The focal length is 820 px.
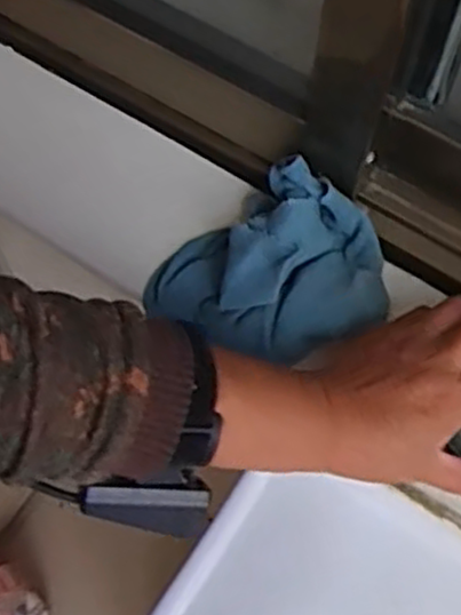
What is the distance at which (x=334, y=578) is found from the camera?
1.934 feet

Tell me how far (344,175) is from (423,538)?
0.26 meters

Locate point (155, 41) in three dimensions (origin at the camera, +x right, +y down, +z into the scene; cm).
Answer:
(-5.4, -19.0, 57.3)

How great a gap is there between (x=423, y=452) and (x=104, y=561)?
33.86 inches

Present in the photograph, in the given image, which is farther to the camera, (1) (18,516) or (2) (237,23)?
(1) (18,516)

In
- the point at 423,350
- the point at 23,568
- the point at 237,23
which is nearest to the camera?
the point at 423,350

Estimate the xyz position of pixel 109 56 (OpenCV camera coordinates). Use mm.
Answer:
(-91, -188, 602)

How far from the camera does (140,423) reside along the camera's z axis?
0.40 meters

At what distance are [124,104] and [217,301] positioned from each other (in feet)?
0.61

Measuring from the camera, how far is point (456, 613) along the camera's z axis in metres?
0.57

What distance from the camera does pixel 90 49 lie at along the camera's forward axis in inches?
23.82

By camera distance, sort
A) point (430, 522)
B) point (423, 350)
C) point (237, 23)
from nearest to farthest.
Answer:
1. point (423, 350)
2. point (430, 522)
3. point (237, 23)

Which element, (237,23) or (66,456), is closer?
(66,456)

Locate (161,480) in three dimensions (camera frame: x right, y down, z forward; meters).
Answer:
(-0.036, 0.091, 0.456)

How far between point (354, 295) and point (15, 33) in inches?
13.64

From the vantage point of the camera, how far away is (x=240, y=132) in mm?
592

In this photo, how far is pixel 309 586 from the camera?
1.933ft

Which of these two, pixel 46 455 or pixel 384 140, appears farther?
pixel 384 140

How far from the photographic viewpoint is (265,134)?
1.908ft

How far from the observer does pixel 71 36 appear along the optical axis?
60.6cm

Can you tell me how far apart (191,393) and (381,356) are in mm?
124

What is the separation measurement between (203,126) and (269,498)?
27.3 cm

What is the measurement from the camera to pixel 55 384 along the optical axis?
15.42 inches
